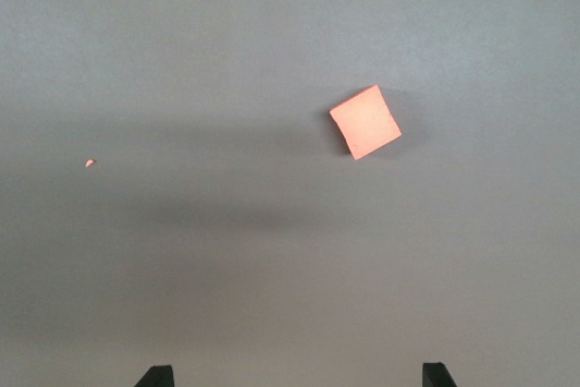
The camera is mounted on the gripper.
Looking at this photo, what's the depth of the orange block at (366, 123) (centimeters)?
49.8 centimeters
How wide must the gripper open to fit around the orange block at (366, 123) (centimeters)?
6.2 centimeters
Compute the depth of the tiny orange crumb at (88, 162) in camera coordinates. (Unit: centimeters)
54.5 centimeters
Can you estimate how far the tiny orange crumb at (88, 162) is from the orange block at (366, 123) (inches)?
14.3 inches
